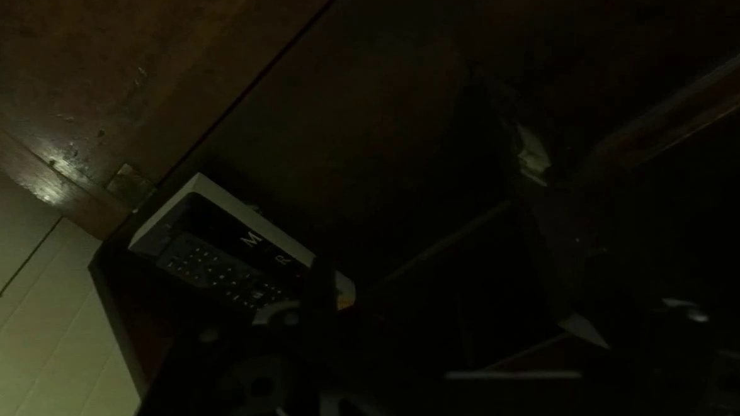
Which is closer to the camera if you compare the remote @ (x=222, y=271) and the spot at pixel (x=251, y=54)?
the spot at pixel (x=251, y=54)
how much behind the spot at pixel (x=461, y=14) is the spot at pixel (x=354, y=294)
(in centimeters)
15.9 centimeters
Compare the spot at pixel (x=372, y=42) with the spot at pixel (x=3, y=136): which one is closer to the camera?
the spot at pixel (x=372, y=42)
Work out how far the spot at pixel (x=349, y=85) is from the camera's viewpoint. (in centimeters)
34.7 centimeters
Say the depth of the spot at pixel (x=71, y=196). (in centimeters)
42.5 centimeters
